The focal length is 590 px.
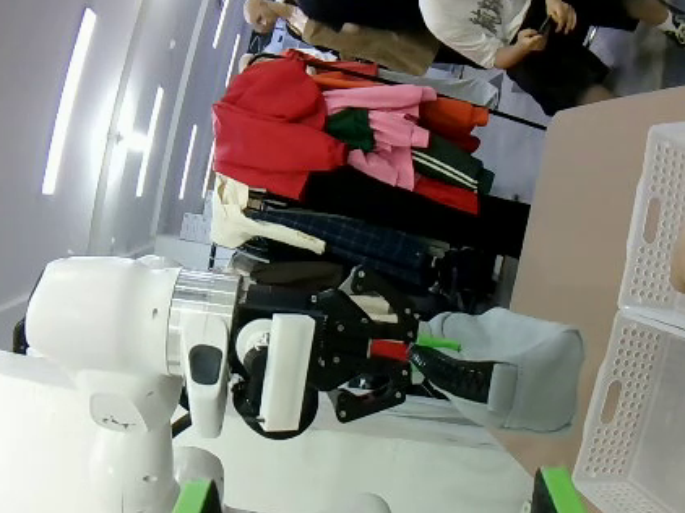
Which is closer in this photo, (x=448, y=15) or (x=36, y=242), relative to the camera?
(x=448, y=15)

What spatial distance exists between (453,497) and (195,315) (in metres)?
1.864

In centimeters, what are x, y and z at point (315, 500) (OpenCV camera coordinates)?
(-10.0, 84.9, 193.5)

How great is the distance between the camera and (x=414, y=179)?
191.7cm

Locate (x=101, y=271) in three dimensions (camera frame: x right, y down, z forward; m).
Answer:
(-0.186, 0.009, 0.429)

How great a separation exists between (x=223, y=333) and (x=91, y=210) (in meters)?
3.799

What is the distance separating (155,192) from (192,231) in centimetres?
102.1

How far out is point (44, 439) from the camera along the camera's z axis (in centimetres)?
179.2

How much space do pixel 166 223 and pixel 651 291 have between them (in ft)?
20.043

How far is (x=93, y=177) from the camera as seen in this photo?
373.1 centimetres

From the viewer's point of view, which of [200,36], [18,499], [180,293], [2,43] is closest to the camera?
[180,293]

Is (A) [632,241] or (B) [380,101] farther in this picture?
(B) [380,101]

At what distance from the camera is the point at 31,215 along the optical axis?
9.240 feet

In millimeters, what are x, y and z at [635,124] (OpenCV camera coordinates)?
(403, -193, 739)

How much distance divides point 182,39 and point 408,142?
13.728 feet

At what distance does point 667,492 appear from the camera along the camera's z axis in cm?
53.2

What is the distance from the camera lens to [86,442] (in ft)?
5.947

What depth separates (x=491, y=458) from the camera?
2014 millimetres

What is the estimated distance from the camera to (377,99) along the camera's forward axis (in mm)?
1884

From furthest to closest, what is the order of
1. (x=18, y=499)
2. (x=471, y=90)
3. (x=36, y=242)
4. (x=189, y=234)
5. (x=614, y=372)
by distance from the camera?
(x=189, y=234)
(x=471, y=90)
(x=36, y=242)
(x=18, y=499)
(x=614, y=372)

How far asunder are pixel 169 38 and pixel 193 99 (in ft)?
4.281

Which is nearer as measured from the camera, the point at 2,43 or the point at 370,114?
the point at 370,114

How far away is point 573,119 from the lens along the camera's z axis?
91.9 cm
